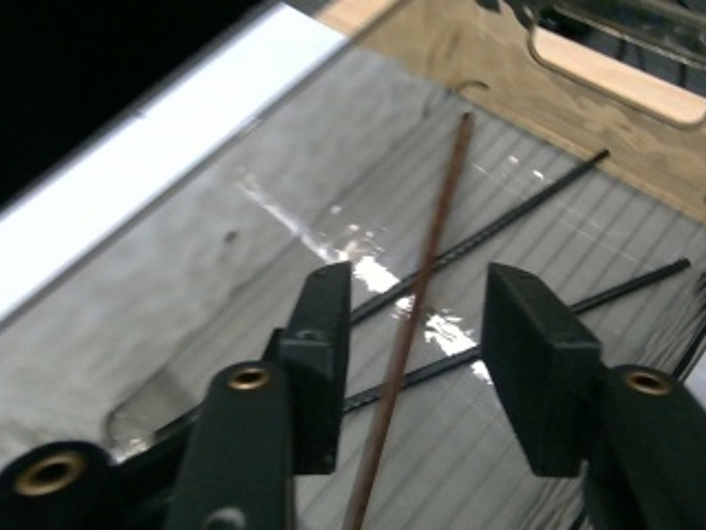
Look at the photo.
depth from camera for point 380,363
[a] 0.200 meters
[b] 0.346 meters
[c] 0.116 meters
[a]
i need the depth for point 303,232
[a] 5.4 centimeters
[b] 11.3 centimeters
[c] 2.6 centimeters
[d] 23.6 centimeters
[d]
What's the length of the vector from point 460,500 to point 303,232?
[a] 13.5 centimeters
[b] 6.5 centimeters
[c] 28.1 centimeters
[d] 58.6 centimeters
[a]
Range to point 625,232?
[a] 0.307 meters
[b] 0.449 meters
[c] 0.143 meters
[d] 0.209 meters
[d]
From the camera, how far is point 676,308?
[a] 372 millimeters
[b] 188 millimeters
[b]
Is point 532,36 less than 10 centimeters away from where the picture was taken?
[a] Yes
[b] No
[b]
